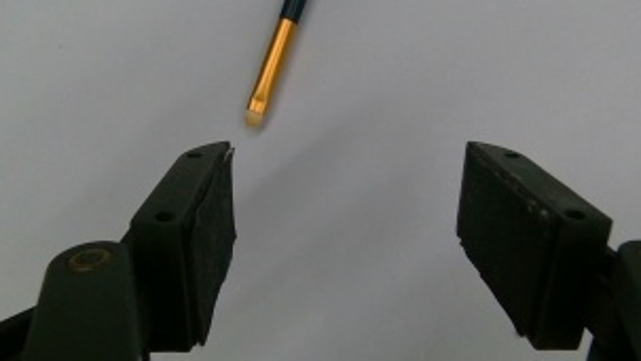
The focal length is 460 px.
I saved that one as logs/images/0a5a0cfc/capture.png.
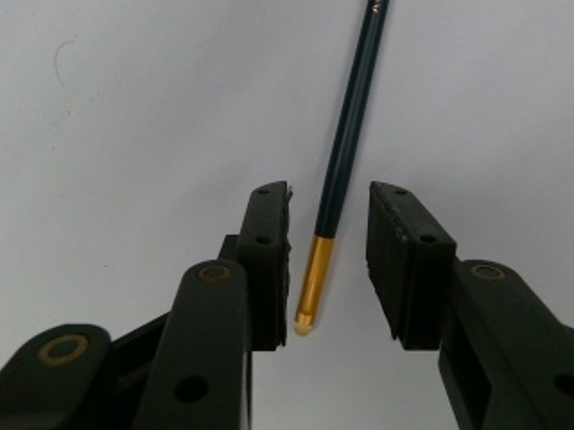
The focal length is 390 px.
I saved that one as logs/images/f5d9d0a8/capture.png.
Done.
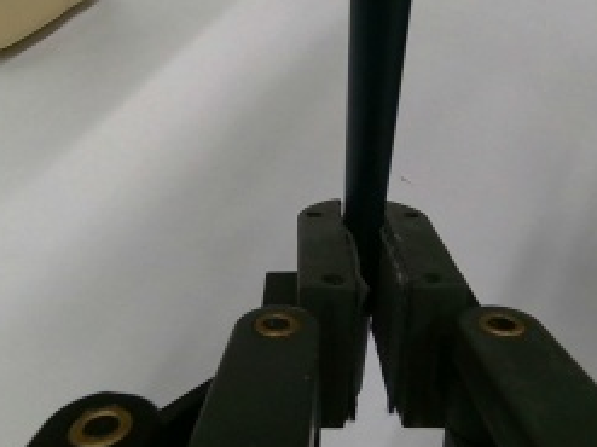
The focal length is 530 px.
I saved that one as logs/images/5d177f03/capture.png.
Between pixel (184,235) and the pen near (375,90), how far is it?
12.8 cm

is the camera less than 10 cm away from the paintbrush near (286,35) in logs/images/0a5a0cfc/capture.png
no

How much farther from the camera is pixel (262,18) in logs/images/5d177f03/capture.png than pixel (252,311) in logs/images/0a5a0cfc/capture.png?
9.6 cm

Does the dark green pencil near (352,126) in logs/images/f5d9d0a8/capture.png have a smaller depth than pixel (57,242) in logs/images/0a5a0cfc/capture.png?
yes

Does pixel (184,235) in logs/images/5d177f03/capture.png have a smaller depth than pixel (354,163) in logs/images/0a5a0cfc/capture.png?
no

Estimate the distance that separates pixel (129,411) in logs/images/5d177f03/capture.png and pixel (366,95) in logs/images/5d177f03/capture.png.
5.8 cm

